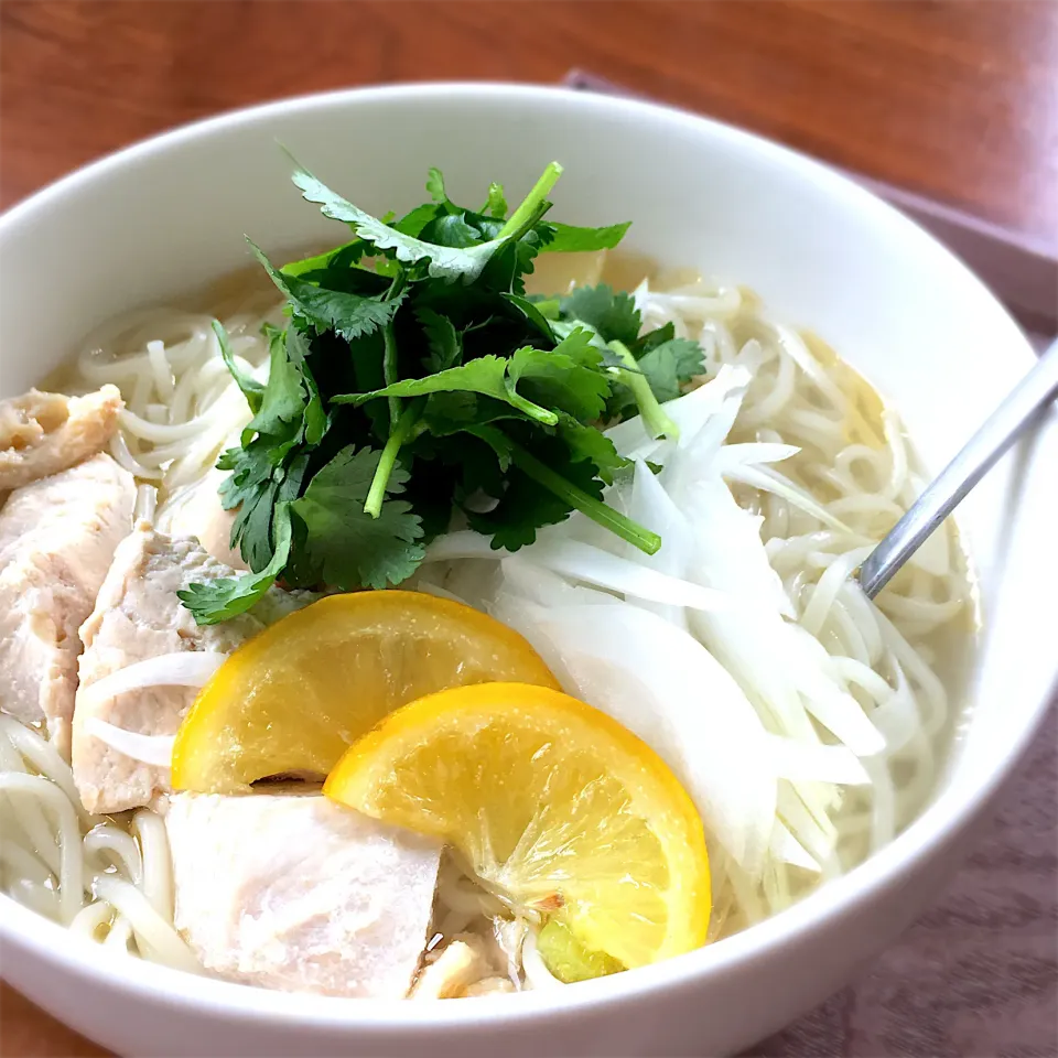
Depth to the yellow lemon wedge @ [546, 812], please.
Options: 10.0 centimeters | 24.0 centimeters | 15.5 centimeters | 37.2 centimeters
24.0 centimeters
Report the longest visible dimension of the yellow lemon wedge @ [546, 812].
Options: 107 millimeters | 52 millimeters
52 millimeters
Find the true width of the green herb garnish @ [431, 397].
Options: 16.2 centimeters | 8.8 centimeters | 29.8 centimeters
8.8 centimeters
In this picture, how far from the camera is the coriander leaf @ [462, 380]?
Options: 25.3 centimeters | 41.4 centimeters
25.3 centimeters
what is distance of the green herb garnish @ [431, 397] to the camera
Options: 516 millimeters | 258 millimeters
258 millimeters
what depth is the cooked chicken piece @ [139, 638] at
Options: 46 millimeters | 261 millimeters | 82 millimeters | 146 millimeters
261 millimeters
